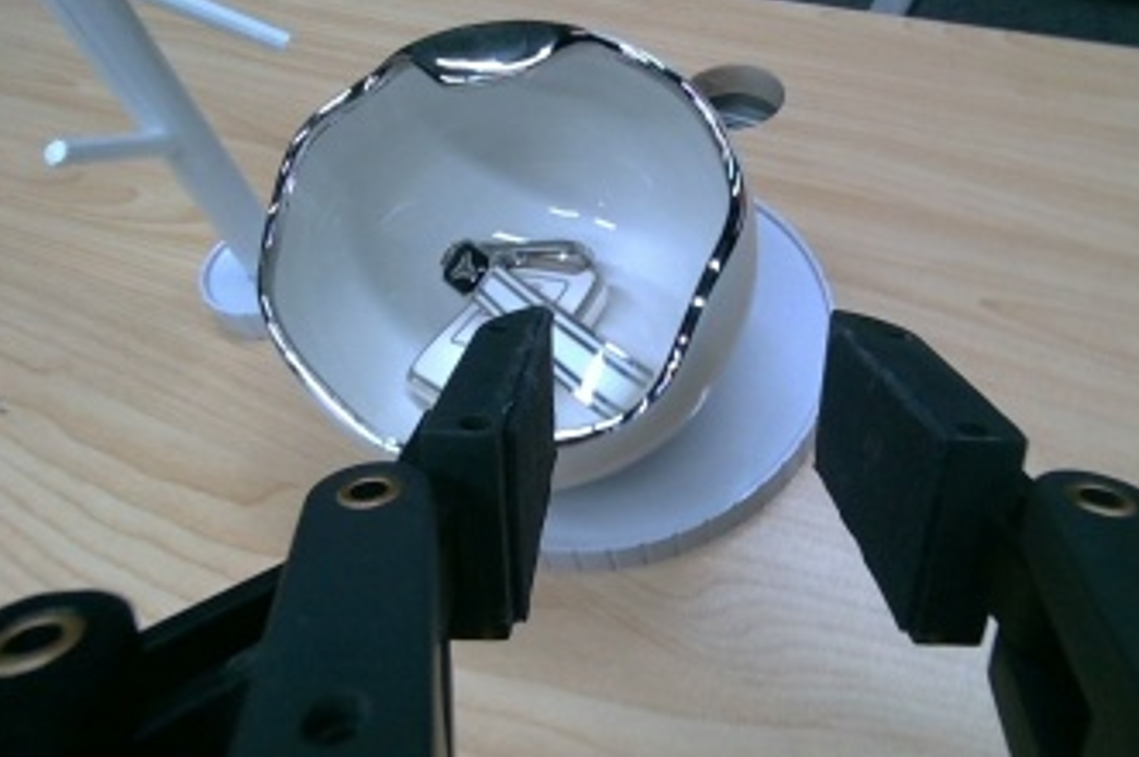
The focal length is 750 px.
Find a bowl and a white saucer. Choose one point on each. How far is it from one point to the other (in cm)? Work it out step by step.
Bowl: pixel (511, 177), depth ≈ 26.2 cm
White saucer: pixel (627, 521), depth ≈ 22.5 cm
Offset across the image ≈ 11.9 cm
Depth offset = 26.2 − 22.5 = 3.7 cm
Total distance = √(offset across the image² + depth offset²) = √(11.9² + 3.7²) = 12.5 cm
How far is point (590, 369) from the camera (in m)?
0.201
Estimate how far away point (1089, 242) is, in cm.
28.4
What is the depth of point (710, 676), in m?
0.211
